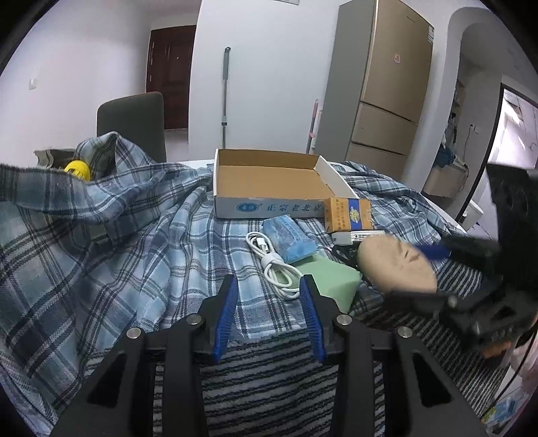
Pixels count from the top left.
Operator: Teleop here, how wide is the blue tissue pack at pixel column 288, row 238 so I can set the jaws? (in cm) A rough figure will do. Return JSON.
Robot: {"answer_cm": 4}
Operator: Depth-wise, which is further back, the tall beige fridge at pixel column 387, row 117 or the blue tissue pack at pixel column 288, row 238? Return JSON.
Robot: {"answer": "tall beige fridge"}
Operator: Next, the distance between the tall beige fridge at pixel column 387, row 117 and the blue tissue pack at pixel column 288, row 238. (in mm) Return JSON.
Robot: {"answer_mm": 1192}
